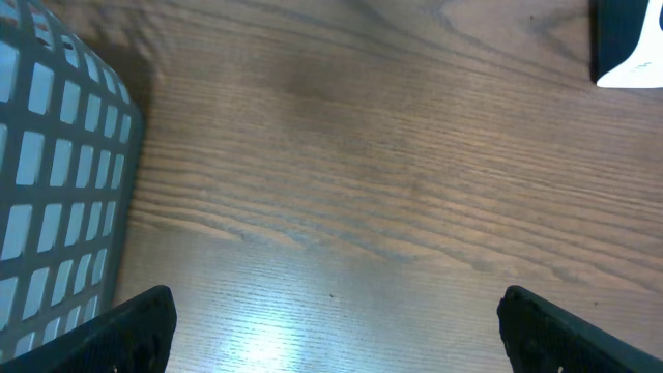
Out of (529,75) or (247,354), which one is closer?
(247,354)

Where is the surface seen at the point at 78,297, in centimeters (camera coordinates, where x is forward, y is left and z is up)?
(22.9, 17.6, -7.6)

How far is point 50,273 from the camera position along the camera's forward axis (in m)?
0.191

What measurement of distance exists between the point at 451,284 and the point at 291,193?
175mm

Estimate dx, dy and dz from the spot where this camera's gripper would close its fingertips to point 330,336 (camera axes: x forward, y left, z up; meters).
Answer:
(0.217, 0.002, -0.105)

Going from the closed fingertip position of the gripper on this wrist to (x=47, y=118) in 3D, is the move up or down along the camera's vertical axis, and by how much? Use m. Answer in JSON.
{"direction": "up", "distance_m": 0.069}

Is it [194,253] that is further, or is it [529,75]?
[529,75]

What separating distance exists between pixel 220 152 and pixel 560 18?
14.50 inches

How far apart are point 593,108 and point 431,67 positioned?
171 millimetres

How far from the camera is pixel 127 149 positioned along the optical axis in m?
0.276

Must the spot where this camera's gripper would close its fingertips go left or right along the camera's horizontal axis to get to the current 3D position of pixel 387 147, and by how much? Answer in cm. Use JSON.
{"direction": "right", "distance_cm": 5.3}

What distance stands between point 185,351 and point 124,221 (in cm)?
13.1

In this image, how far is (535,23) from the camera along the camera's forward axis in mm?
339

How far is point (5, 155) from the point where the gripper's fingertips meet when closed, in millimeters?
160

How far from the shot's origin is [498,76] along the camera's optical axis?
334 millimetres

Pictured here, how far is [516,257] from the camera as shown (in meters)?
0.325

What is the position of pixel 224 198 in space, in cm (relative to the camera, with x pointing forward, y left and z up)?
(31.4, 10.2, -1.0)

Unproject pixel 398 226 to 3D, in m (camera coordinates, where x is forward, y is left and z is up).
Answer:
(0.321, -0.061, -0.037)

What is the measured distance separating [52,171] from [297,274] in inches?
7.88

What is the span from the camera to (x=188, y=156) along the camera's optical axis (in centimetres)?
31.4

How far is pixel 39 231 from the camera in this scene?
17.7 centimetres

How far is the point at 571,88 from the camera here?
0.337 meters

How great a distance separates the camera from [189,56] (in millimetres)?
319

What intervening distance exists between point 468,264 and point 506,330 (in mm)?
251
